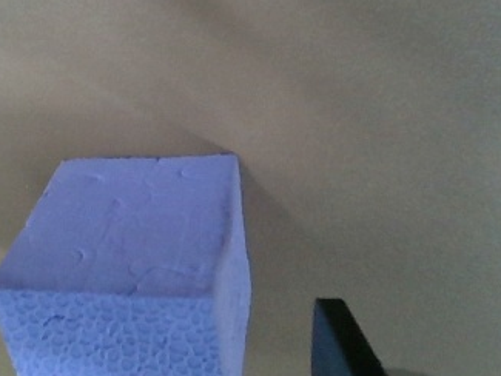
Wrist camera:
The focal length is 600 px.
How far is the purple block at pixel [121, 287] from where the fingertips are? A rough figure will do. I'd put it at 2cm.
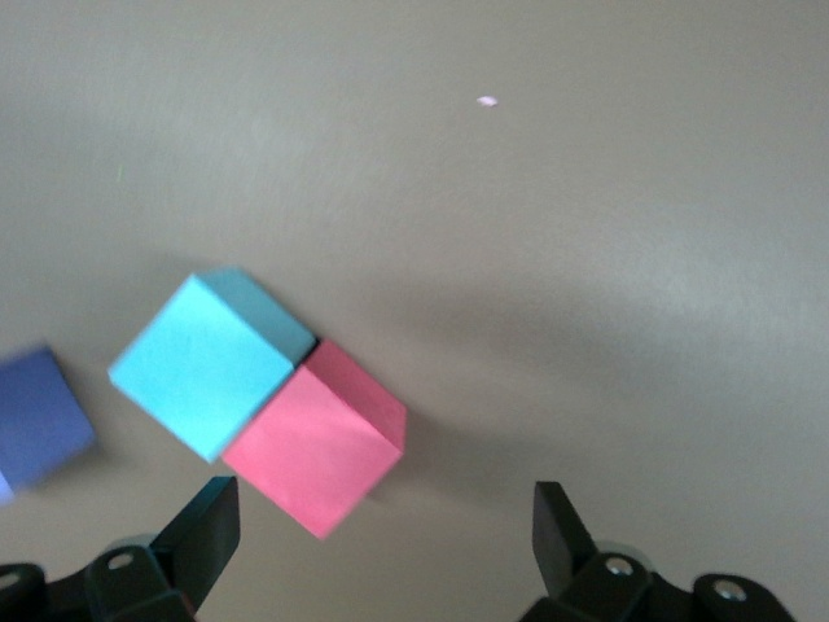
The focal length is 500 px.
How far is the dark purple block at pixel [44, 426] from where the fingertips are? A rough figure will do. I'd put it at 20cm.
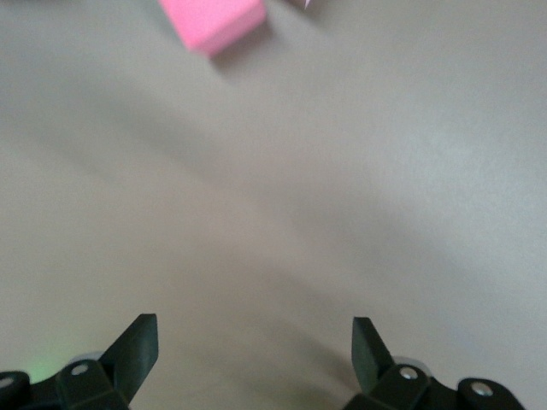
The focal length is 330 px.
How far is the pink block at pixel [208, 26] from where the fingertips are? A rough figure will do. I'd put it at 20cm.
